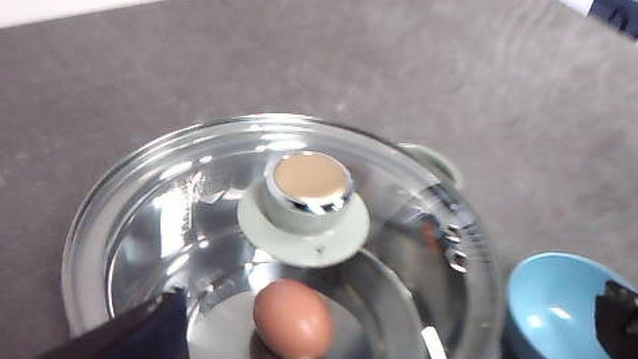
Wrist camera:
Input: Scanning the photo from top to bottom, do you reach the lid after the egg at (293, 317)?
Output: No.
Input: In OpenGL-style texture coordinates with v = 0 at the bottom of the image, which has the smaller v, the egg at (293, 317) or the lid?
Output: The egg.
